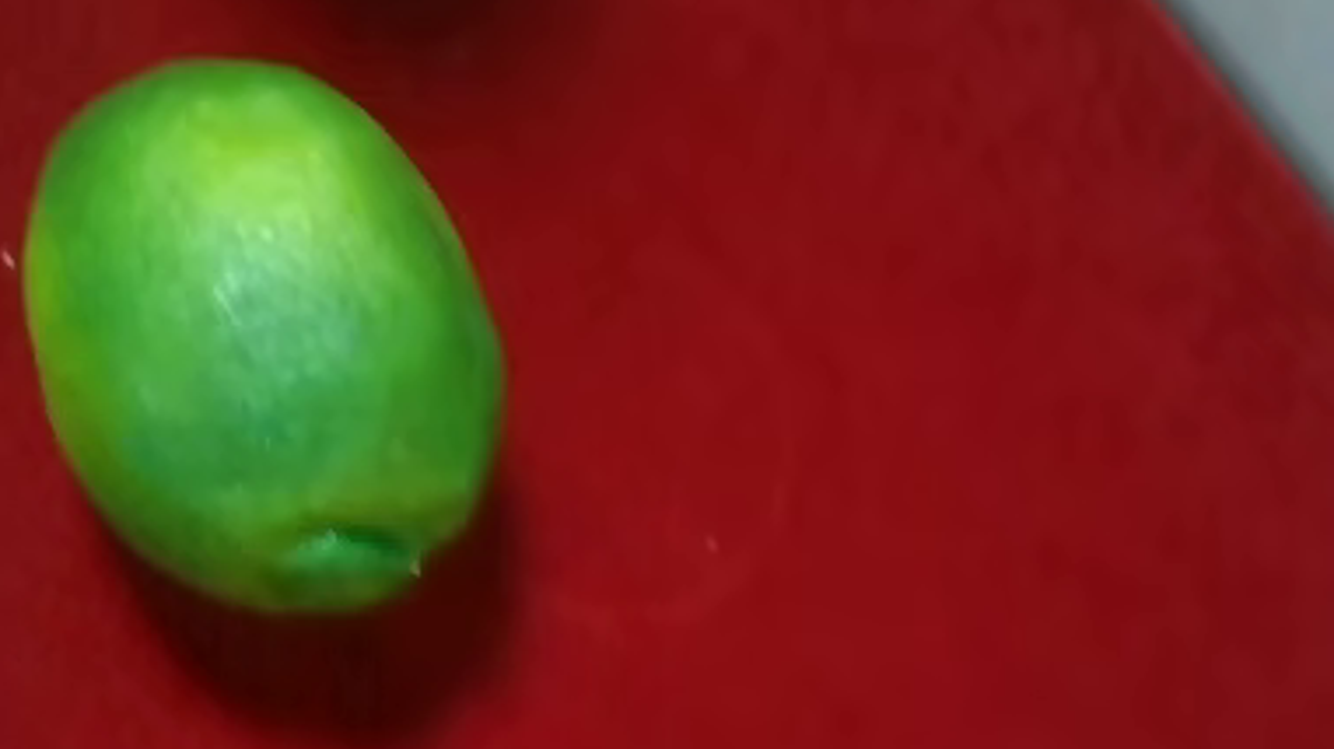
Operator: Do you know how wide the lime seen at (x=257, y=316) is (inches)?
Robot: 2.4 in
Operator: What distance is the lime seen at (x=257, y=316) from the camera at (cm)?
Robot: 27.9 cm
